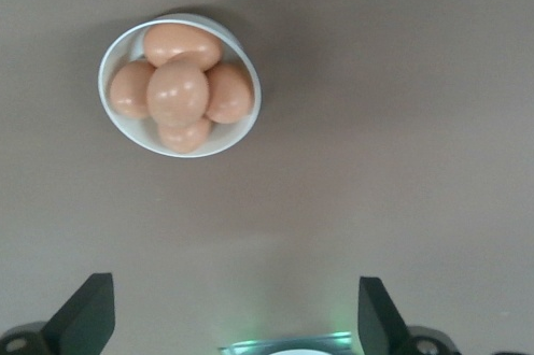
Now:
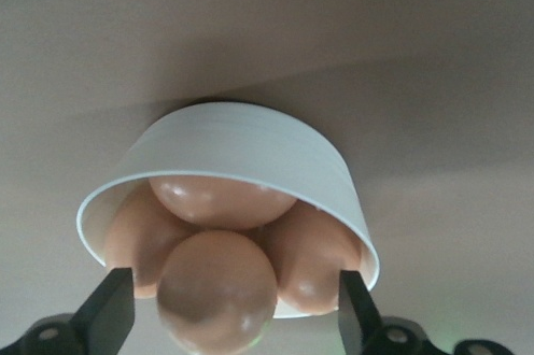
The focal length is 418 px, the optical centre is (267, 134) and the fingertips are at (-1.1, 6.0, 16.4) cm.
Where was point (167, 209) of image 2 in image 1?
[146, 62]
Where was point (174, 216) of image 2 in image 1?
[151, 65]
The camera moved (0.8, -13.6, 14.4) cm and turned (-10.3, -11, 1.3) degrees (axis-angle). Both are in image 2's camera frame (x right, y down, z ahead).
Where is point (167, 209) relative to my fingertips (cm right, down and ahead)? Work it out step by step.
Match in image 1: (146, 62)
Lens distortion: small
Without the rotation = (146, 62) rotated by (10.3, 11, -1.3) degrees = (223, -13)
Parallax in y = -13 − 209 = -222 px
Pixels from centre = -13 − 134 = -147 px
Depth = (focal length × move down − pixels from centre × move ahead) ÷ parallax = (418 × (-13.6) − (-147) × 14.4) ÷ (-222) = (-5684.8 − (-2116.8)) ÷ (-222) = -3568 ÷ (-222) = 16.1 cm
Right of the camera = (x − centre x) × depth ÷ focal length = (167 − 267) × 16.1 ÷ 418 = -3.9 cm
Down from the camera = (y − centre y) × depth ÷ focal length = (209 − 134) × 16.1 ÷ 418 = 2.9 cm
Offset = (right, down, depth) − fingertips = (-3.9, 2.9, 16.1) − (-1.1, 6.0, 16.4) = (-2.8, -3.1, -0.3) cm
Would the fingertips close on that exact spot? no
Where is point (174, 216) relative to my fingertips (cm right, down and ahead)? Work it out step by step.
Match in image 1: (151, 65)
Lens distortion: small
Without the rotation = (151, 65) rotated by (10.3, 11, -1.3) degrees = (229, -10)
Parallax in y = -10 − 216 = -226 px
Pixels from centre = -10 − 134 = -144 px
Depth = (focal length × move down − pixels from centre × move ahead) ÷ parallax = (418 × (-13.6) − (-144) × 14.4) ÷ (-226) = (-5684.8 − (-2073.6)) ÷ (-226) = -3611.2 ÷ (-226) = 16.0 cm
Right of the camera = (x − centre x) × depth ÷ focal length = (174 − 267) × 16.0 ÷ 418 = -3.6 cm
Down from the camera = (y − centre y) × depth ÷ focal length = (216 − 134) × 16.0 ÷ 418 = 3.1 cm
Offset = (right, down, depth) − fingertips = (-3.6, 3.1, 16.0) − (-1.1, 6.0, 16.4) = (-2.5, -2.9, -0.4) cm
Would the fingertips close on that exact spot? no
